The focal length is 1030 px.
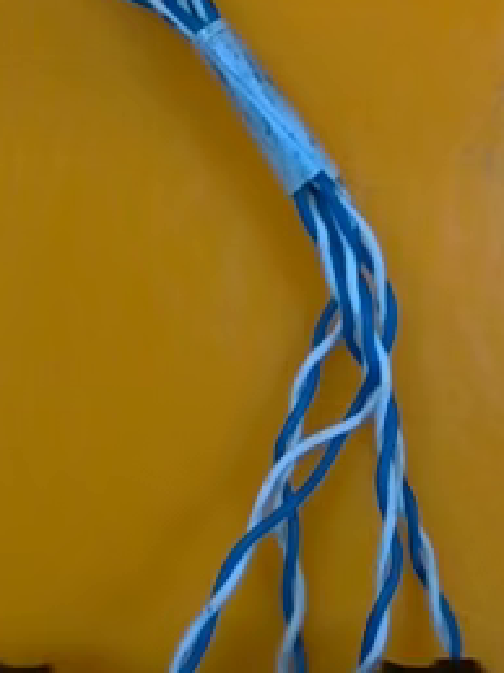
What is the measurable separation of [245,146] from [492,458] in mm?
45

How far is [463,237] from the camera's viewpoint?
11.9cm

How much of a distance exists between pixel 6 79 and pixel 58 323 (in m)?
0.03

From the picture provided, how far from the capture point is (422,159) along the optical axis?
0.12m

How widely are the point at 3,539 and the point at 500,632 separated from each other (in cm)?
5.6

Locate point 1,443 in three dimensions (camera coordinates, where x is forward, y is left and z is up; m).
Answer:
(0.113, 0.027, -0.011)

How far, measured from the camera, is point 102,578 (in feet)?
0.38

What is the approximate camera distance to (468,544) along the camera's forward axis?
12.1 cm

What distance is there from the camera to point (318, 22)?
116mm

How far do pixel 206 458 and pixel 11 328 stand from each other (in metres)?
0.03

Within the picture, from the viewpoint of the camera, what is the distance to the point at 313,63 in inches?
4.56

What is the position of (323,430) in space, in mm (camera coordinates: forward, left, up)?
(116, -8, -10)

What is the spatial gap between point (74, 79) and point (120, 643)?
0.06 metres

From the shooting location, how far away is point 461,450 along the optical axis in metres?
0.12

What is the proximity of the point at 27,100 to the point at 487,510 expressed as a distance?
70mm

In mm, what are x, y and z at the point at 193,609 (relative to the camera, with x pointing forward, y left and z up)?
(116, 6, -29)

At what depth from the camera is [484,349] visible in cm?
12.0

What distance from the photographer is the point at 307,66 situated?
0.12 m
